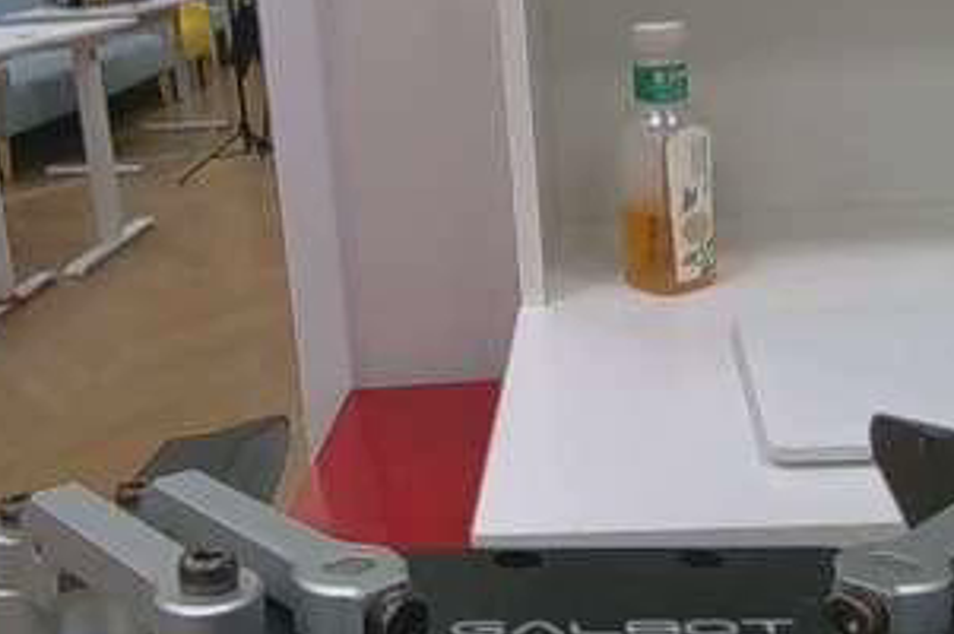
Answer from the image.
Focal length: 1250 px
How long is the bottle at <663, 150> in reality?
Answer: Best guess, 20.7 centimeters.
